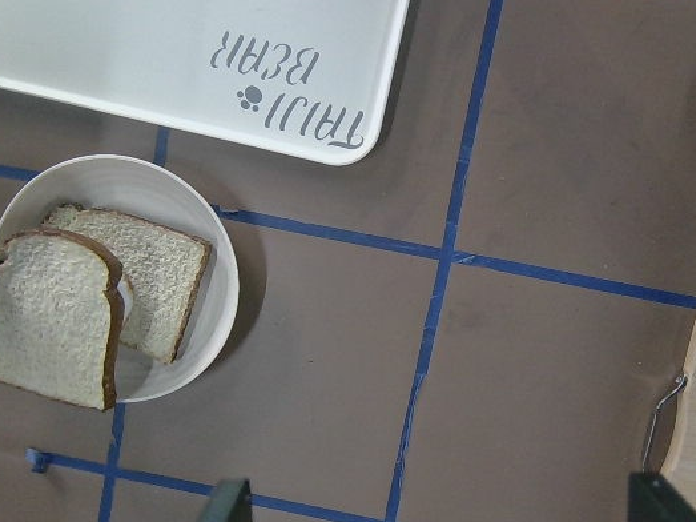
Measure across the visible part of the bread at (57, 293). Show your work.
Actual size ≈ 12.6 cm
Edges: (48, 396), (63, 232)
Apparent size = √((63 − 48)² + (396 − 232)²) = 165 px
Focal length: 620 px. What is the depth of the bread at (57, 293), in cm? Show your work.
Distance = focal length × actual size / apparent size = 620 × 12.6 / 165 = 47.3 cm
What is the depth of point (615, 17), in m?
0.481
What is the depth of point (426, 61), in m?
0.489
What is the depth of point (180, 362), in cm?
51.5
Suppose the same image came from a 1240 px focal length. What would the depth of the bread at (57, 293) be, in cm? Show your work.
Distance = focal length × actual size / apparent size = 1240 × 12.6 / 165 = 94.7 cm
